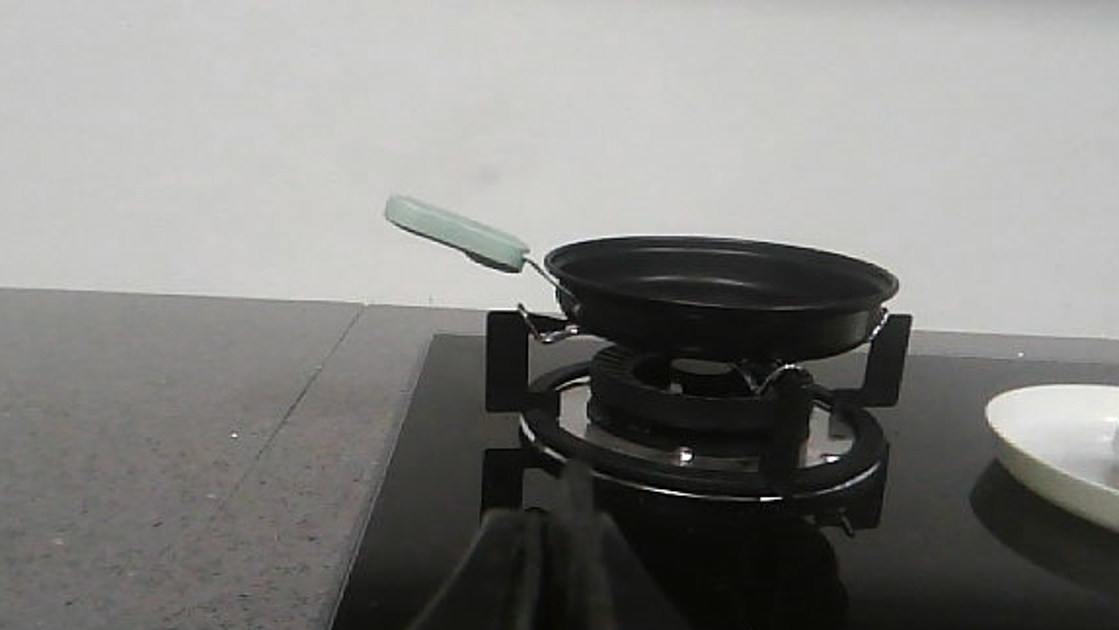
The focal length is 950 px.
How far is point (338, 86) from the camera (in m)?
0.697
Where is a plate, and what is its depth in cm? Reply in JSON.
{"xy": [1055, 428], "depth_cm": 50.0}
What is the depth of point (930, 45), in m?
0.702
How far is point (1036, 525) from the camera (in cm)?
40.0
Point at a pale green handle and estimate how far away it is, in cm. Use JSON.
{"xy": [488, 246], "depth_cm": 41.8}
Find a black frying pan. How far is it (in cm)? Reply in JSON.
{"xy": [747, 311], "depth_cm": 38.9}
